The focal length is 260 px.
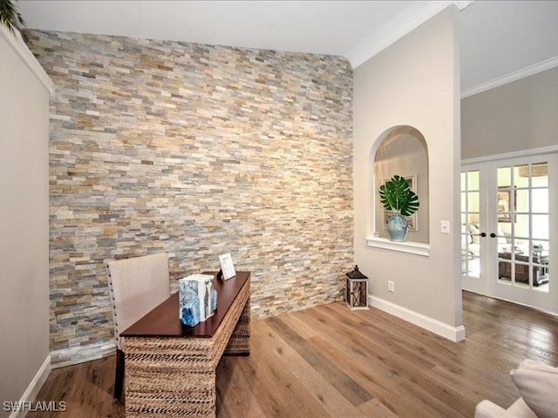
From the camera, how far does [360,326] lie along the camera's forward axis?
9.21ft

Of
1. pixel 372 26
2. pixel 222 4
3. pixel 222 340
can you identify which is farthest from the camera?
pixel 372 26

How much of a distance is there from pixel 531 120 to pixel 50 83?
17.9ft

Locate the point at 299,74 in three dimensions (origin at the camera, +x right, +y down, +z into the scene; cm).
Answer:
(26, -172, 329)

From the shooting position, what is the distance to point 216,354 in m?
1.28

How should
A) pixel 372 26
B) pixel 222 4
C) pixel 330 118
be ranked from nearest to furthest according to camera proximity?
pixel 222 4 < pixel 372 26 < pixel 330 118

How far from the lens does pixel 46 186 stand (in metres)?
2.22

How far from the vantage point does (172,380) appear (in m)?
1.19

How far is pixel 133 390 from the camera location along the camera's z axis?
1.19 m

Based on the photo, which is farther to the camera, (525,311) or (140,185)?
(525,311)

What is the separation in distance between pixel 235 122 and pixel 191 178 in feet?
2.69

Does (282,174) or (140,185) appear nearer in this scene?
(140,185)

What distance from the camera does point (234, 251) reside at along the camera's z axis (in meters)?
2.92

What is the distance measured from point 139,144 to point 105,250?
1.06 metres

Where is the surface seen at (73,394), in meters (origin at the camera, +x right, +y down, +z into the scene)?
(-1.49, 1.35, 1.87)

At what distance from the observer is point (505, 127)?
3.66 meters

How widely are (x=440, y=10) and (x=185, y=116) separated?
2785 millimetres

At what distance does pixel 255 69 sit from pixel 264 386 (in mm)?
3183

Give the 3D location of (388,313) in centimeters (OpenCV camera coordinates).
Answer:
(132, 127, 312)

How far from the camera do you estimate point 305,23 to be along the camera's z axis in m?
2.72

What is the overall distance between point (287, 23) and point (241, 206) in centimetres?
200

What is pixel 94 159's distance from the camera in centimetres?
241

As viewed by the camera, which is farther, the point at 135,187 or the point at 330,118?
the point at 330,118
